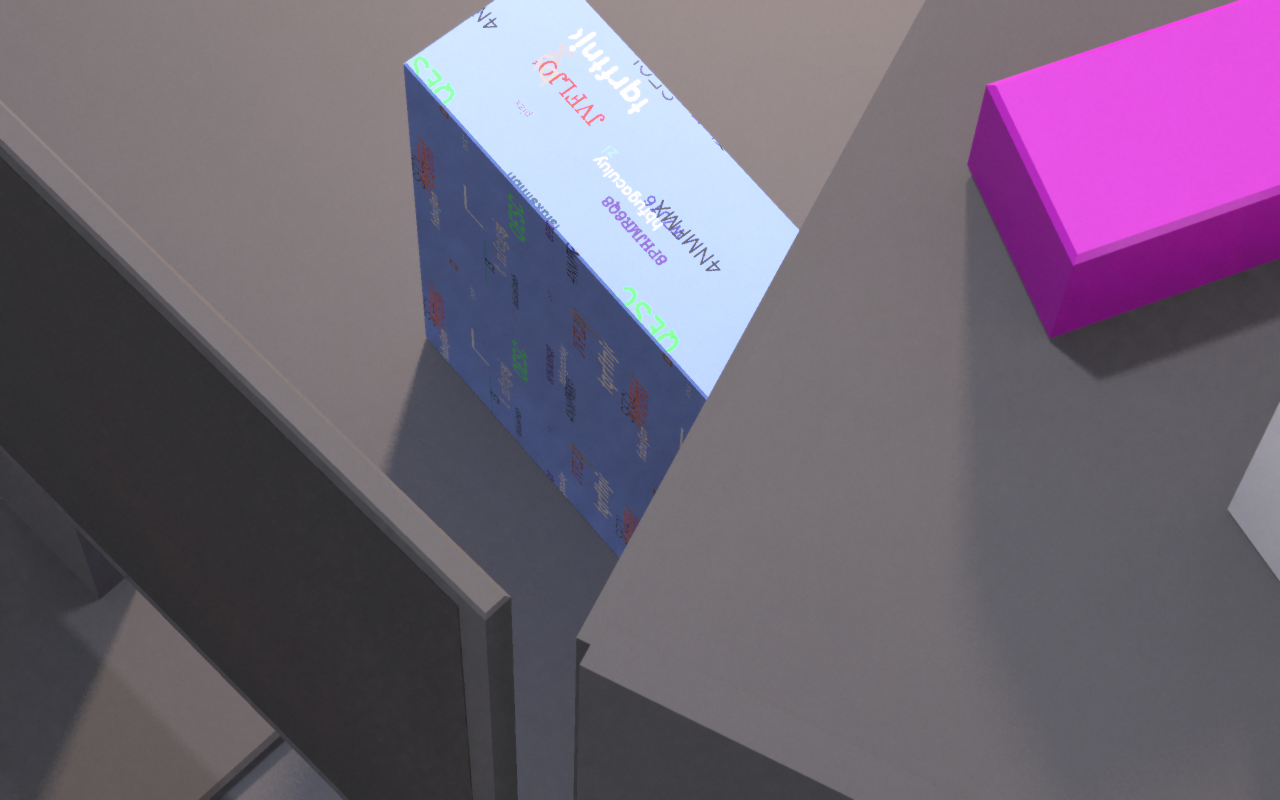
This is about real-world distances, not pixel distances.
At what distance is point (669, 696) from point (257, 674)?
1.087ft

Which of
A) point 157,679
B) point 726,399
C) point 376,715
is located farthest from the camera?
point 157,679

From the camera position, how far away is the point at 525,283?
44.43 inches

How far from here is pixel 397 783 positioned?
0.97 m

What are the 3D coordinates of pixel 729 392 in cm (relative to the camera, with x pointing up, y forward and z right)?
(0.2, 74.7, 2.0)

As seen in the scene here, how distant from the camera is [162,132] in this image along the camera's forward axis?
131.4cm

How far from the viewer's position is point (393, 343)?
1.28 metres

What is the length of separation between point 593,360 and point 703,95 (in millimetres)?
236

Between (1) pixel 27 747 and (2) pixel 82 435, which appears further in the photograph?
(1) pixel 27 747

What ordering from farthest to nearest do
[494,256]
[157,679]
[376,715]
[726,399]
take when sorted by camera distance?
1. [157,679]
2. [494,256]
3. [376,715]
4. [726,399]

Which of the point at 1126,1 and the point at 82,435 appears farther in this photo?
the point at 82,435

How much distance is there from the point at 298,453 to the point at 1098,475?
7.27 inches

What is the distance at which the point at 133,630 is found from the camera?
4.009ft

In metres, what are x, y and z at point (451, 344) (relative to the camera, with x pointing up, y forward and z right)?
(0.020, 1.257, -0.070)

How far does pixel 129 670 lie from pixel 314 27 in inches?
10.83

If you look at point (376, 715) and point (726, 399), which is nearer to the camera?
point (726, 399)

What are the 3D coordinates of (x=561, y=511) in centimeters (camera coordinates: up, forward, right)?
(-4.1, 125.5, -2.9)

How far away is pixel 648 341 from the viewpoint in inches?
41.60

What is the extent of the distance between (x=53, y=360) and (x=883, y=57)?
49.1 cm

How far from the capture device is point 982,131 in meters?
0.75

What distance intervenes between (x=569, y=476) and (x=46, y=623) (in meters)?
0.20

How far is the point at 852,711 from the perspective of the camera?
2.358 feet

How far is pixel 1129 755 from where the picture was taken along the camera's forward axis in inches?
28.19
